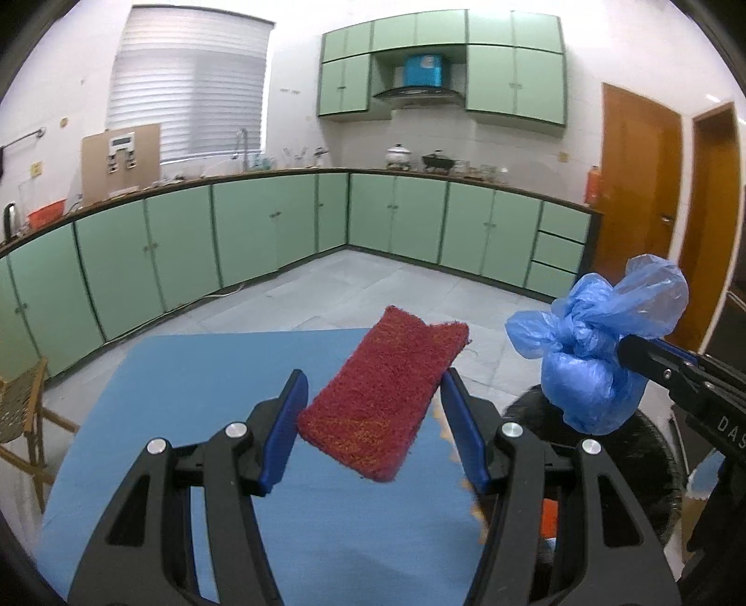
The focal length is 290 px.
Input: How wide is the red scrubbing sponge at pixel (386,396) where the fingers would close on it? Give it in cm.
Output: ~3.8 cm
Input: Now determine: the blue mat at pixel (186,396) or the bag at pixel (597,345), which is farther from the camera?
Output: The blue mat
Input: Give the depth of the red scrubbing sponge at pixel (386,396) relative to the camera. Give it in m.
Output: ~0.104 m
